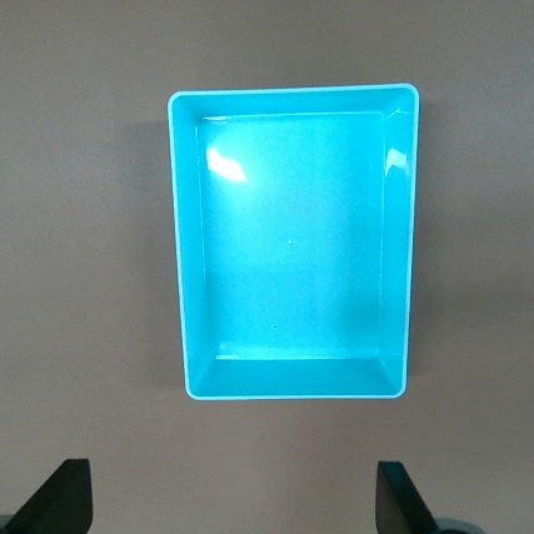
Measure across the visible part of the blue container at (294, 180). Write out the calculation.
Actual size ≈ 32.1 cm
Edges: (293, 89), (297, 396)
Size in the image = √((297 − 293)² + (396 − 89)²) = 307 px
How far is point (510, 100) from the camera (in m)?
0.55
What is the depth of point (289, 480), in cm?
67.5
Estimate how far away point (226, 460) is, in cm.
67.1
